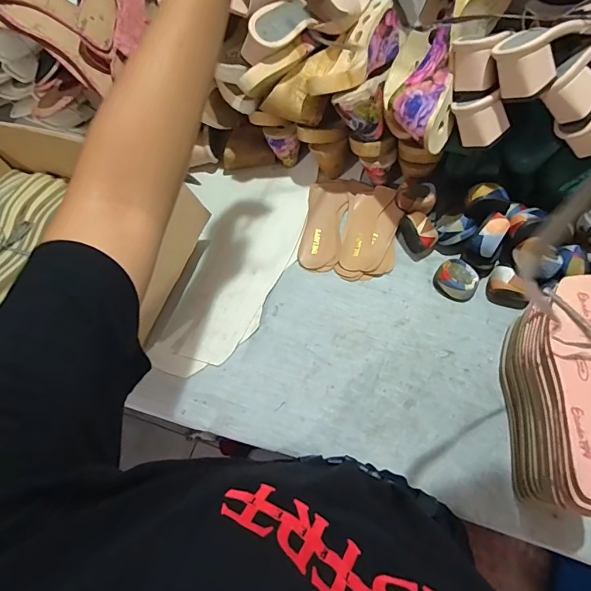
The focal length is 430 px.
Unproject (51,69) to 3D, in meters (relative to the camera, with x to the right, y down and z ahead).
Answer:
(-0.387, -0.361, 0.672)

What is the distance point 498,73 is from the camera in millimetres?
489

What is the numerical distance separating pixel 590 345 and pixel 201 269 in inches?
21.22

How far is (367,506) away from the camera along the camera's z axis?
0.977 ft

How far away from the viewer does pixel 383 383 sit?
609 mm

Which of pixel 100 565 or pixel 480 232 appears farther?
pixel 480 232

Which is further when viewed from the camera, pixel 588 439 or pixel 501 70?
pixel 501 70

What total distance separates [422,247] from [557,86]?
10.52 inches

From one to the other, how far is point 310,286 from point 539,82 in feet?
1.307

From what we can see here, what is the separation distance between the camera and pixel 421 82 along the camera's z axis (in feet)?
1.778

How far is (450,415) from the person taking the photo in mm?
583

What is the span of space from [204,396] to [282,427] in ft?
0.385

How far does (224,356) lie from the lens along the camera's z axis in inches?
25.11

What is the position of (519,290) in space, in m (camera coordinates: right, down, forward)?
(0.318, -0.008, 0.604)

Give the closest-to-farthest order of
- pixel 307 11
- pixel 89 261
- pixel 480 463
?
pixel 89 261
pixel 480 463
pixel 307 11

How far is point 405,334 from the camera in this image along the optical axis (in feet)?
2.076

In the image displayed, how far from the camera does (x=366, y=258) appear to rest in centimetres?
68.4

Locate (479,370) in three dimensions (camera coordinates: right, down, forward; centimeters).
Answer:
(25.6, 10.3, 60.2)

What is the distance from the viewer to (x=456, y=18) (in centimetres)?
51.1

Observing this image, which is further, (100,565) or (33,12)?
(33,12)

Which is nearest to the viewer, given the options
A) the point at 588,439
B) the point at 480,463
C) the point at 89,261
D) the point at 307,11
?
the point at 89,261

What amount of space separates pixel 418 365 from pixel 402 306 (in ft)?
0.299

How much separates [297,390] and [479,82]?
461mm
